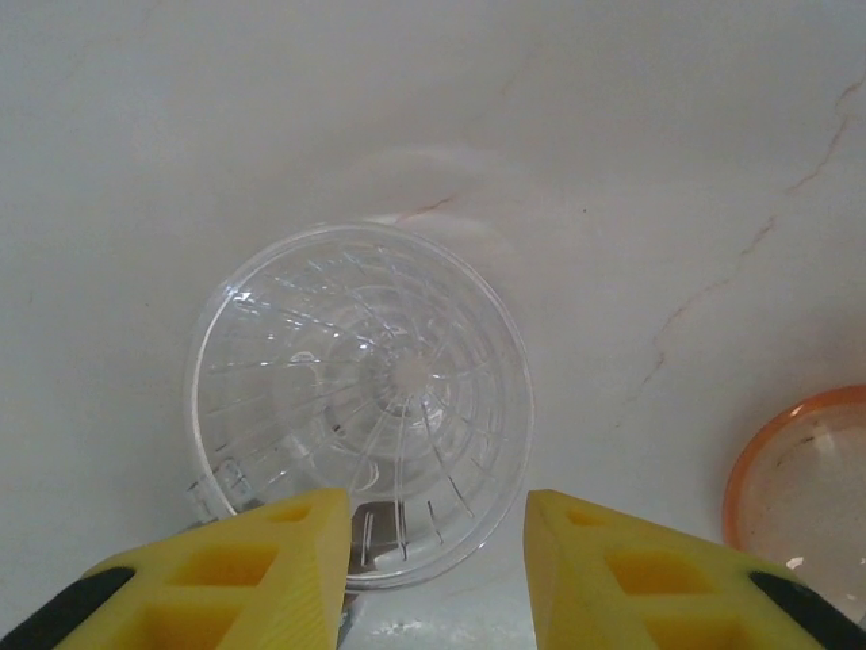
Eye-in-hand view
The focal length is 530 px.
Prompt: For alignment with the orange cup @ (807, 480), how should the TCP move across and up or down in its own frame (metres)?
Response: Move the gripper 0.142 m right and 0.071 m down.

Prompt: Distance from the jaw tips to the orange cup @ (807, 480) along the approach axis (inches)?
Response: Approximately 3.4 in.

